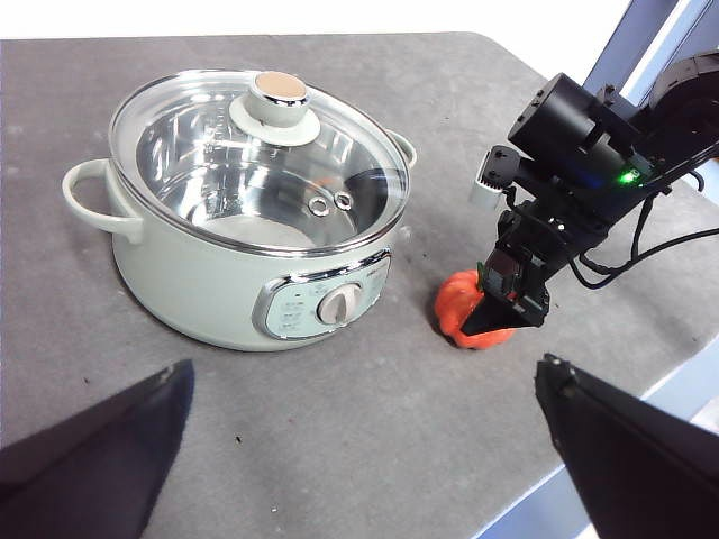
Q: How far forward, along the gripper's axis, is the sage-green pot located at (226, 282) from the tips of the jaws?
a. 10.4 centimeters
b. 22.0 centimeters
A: b
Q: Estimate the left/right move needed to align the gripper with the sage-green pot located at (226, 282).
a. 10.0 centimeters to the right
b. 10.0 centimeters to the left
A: b
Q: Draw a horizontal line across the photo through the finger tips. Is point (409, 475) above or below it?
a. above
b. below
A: b
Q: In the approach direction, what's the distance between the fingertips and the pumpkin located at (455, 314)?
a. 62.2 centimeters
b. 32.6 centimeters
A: b
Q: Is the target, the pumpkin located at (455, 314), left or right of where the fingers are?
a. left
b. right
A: b
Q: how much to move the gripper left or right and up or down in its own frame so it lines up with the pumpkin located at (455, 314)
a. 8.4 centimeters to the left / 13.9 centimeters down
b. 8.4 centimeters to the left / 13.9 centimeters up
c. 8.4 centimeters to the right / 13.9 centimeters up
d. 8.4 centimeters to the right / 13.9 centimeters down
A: d
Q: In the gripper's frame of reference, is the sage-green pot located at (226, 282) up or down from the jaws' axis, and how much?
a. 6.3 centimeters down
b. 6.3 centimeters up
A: a
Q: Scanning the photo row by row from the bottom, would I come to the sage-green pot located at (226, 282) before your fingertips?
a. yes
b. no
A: b
